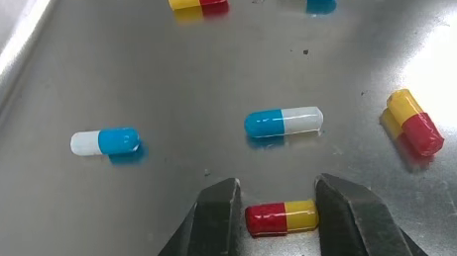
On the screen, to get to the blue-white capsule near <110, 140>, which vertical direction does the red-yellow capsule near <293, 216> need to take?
Up
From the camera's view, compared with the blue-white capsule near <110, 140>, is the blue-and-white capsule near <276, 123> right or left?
Right
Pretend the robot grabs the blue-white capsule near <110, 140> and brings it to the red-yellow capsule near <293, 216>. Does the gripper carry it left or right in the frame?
Right
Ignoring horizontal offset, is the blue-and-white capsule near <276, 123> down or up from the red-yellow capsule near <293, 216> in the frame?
Up
